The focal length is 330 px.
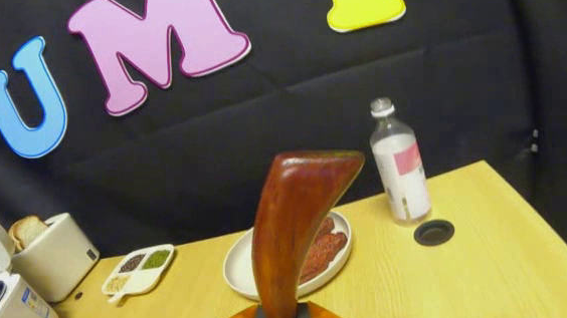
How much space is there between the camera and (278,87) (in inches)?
23.58

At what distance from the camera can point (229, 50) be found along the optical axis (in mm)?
578

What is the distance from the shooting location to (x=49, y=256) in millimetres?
546

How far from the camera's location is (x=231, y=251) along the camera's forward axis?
482 millimetres

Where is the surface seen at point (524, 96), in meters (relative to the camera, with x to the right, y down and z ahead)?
(0.547, -0.163, 0.566)

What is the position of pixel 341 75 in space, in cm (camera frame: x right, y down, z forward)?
(11.0, -17.9, 58.4)

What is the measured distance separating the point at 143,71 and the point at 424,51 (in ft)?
1.865

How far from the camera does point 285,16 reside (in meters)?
0.549

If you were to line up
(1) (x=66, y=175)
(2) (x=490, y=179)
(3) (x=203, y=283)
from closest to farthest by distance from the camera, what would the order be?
(2) (x=490, y=179) < (3) (x=203, y=283) < (1) (x=66, y=175)

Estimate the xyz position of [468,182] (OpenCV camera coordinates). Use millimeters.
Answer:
(282, 39, 429)

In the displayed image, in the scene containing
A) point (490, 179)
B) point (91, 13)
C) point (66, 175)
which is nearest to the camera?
point (490, 179)

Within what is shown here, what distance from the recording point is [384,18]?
53.8 centimetres

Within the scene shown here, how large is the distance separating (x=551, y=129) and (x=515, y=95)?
124mm

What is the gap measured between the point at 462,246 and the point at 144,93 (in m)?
0.642

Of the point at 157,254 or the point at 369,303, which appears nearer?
the point at 369,303

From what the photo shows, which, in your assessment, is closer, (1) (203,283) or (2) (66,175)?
(1) (203,283)

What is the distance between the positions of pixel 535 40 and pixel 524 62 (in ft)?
0.239

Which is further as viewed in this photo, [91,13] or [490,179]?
[91,13]

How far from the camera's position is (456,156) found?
62.7 cm

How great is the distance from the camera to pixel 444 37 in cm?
54.1

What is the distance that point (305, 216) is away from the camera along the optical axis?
103mm

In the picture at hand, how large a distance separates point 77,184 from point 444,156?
884mm

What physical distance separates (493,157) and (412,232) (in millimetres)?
403
